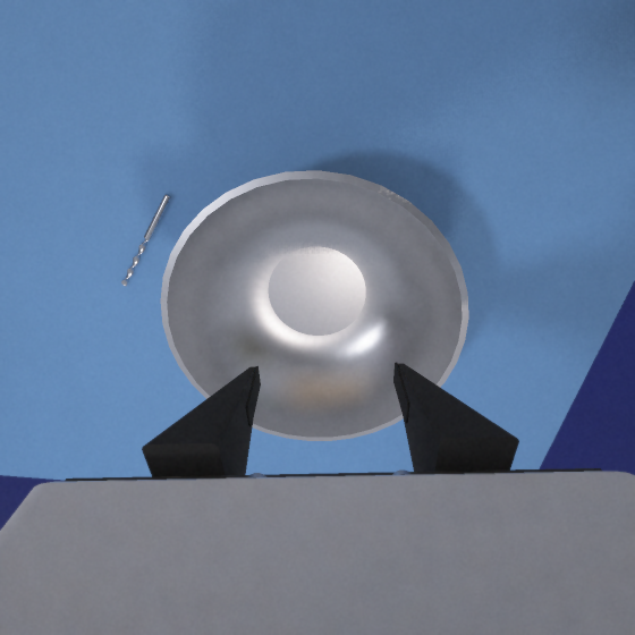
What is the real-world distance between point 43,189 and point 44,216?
1.5 centimetres

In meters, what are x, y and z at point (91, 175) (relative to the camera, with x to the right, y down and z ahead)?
(-0.119, -0.075, 0.192)

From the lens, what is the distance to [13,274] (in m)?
0.222

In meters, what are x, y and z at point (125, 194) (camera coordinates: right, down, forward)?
(-0.103, -0.066, 0.196)

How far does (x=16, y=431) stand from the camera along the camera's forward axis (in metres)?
0.287

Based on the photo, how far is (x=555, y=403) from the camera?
248 millimetres

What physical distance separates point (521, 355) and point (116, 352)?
0.265 metres

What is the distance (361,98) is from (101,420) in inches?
10.97

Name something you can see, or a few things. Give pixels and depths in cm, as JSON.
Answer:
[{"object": "bowl", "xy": [314, 301], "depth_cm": 21.6}]

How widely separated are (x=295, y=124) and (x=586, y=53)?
13.0cm

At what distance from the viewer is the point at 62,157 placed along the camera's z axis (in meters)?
0.188

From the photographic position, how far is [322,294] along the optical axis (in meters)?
0.213

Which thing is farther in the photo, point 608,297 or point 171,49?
point 608,297

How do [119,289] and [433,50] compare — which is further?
[119,289]

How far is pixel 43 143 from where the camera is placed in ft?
0.608

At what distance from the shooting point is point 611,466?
129.8 centimetres

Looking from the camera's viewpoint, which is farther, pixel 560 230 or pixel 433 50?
pixel 560 230

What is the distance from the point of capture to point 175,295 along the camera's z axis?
0.177 meters
